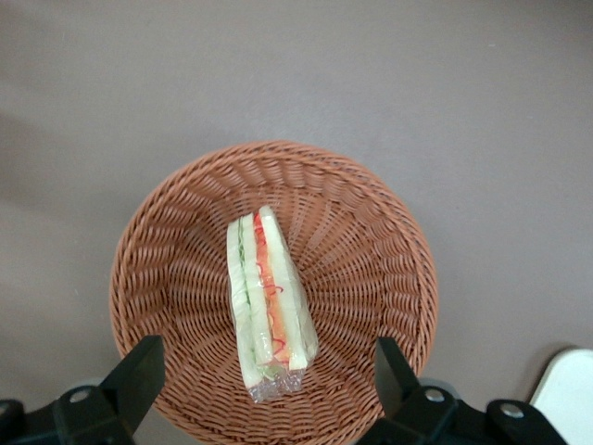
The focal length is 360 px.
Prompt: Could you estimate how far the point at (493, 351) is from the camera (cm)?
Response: 38.2

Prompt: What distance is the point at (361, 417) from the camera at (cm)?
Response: 33.3

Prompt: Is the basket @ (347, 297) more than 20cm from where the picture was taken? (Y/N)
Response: Y

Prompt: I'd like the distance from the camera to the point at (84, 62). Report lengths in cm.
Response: 34.9

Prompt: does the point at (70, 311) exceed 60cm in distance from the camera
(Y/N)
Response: N

